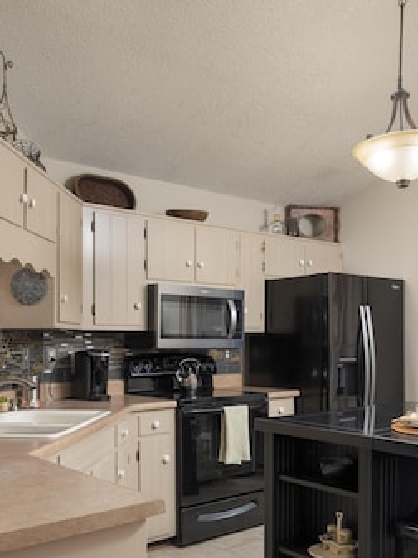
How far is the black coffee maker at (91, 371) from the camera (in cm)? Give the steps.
Edges: (91, 349), (91, 400)
Physical size ≈ 31.7 cm
Size in the image = 400 − 349 = 51 px
Focal length ≈ 570 px
Depth = focal length × physical size / size in the image = 570 × 31.7 / 51 = 354.3 cm
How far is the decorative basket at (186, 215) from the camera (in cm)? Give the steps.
Edges: (165, 211), (208, 217)
Physical size ≈ 30.9 cm
Size in the image = √((208 − 165)² + (217 − 211)²) = 43 px
Depth = focal length × physical size / size in the image = 570 × 30.9 / 43 = 409.6 cm
